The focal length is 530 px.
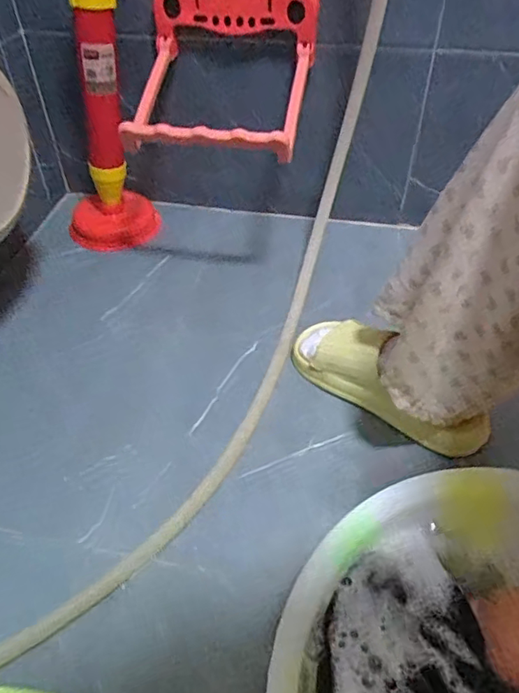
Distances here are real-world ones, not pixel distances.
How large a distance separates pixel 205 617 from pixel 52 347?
1.327 feet

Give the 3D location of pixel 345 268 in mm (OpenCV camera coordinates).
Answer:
(134, -121, 825)

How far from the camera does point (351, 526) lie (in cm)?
43.7

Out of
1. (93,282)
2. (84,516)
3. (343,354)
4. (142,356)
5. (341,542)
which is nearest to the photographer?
(341,542)

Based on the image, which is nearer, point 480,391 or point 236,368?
point 480,391

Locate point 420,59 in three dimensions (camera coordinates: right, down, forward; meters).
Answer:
(0.218, -0.388, 0.703)

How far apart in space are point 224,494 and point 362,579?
0.616ft

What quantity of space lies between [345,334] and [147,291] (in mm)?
318

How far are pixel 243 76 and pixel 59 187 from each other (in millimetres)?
421

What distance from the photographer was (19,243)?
2.795 feet

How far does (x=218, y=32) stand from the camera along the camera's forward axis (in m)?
0.72

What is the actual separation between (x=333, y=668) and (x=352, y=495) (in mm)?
219

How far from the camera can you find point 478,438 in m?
0.59

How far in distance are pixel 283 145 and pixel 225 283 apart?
247mm

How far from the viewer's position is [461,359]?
510mm

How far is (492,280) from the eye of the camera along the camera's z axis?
44.5 cm

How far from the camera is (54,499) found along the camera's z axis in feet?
1.90

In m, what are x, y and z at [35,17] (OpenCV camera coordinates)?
(-0.331, -0.487, 0.760)

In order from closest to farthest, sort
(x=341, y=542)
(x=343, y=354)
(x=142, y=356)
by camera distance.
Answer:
(x=341, y=542) < (x=343, y=354) < (x=142, y=356)

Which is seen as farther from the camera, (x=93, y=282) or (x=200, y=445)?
(x=93, y=282)

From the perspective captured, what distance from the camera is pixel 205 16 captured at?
70.8 centimetres

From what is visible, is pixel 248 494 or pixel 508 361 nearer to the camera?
pixel 508 361

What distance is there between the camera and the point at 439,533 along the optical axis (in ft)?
1.52
